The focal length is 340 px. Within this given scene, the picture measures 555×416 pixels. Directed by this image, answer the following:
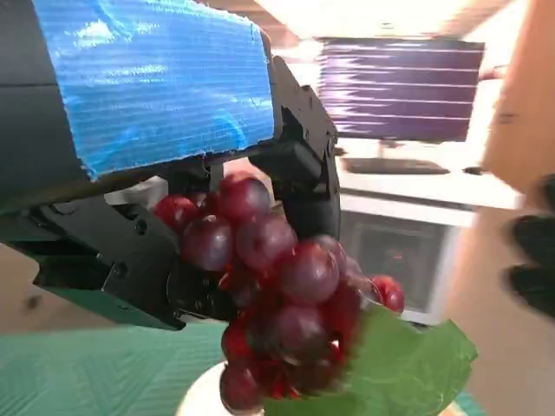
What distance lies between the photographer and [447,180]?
1.33 meters

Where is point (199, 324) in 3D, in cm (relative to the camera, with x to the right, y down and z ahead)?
(-10.3, 15.2, 45.2)

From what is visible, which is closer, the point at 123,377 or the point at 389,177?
the point at 123,377

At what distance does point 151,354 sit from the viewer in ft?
1.29

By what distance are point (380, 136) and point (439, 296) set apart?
82.9 centimetres

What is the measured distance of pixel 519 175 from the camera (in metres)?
2.99

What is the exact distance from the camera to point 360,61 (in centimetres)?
123.7

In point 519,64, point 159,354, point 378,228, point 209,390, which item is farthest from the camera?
point 519,64

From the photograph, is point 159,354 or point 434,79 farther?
point 434,79

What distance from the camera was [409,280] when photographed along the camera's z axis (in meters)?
1.64

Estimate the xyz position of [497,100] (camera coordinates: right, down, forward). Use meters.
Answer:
(2.036, -1.007, 3.101)

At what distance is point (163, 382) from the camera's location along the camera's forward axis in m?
0.36

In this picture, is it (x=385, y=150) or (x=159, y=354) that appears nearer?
(x=159, y=354)

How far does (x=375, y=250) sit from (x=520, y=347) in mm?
715

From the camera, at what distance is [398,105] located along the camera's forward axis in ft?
4.15

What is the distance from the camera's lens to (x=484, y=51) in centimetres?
114.8

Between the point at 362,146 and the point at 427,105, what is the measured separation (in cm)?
34.8

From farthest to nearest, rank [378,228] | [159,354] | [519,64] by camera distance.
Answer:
[519,64] → [378,228] → [159,354]

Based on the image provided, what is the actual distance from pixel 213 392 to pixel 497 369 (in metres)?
1.45

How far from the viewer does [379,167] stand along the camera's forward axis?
1.41 m

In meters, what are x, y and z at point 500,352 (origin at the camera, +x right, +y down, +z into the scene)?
(0.932, 0.590, 1.397)

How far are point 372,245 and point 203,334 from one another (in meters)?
1.34

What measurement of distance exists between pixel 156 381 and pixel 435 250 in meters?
1.45
